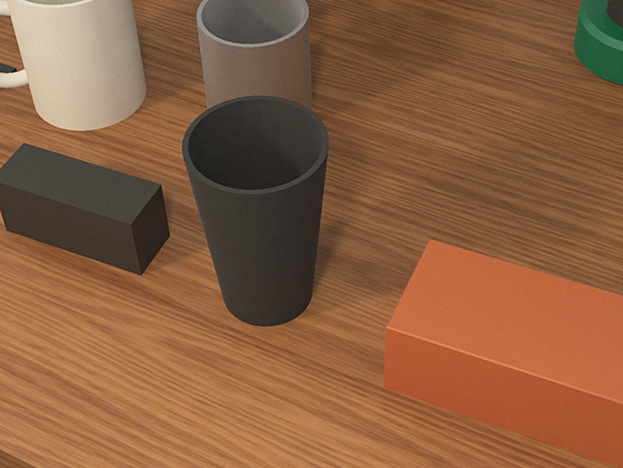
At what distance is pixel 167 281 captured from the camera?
64.4 centimetres

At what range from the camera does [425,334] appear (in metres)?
0.547

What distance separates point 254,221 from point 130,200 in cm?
11.4

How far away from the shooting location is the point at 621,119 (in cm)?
73.1

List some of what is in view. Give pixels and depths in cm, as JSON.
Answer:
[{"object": "block", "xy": [83, 208], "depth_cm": 62.6}]

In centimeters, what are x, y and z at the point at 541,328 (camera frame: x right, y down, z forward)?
(11.4, 4.7, 54.7)

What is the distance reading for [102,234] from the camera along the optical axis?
2.083ft

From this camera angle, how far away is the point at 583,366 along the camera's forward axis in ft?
1.741

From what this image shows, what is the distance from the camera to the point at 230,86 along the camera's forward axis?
0.696 meters

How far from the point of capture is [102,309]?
0.631 meters

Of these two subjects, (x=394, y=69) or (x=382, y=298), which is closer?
(x=382, y=298)

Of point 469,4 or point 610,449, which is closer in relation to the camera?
point 610,449

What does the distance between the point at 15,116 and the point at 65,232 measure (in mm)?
139

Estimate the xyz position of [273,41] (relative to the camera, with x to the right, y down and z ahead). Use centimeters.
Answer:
(-2.3, -11.7, 67.3)

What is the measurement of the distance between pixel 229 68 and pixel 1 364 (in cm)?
22.5

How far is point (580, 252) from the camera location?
2.137 feet

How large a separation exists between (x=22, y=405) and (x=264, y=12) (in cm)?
30.4

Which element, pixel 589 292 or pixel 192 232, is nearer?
pixel 589 292
